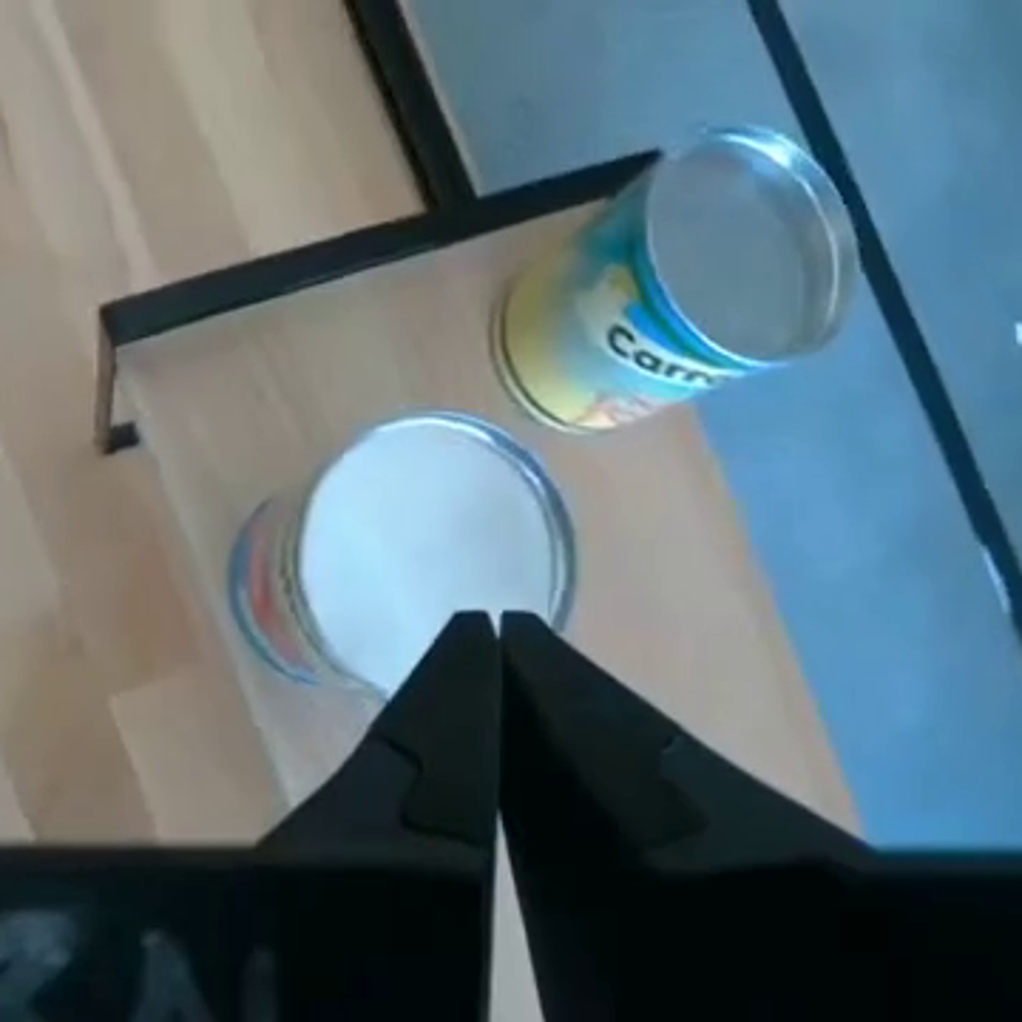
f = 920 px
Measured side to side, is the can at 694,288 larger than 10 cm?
No.
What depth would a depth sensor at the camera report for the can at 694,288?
24 cm.
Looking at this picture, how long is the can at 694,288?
11 cm.
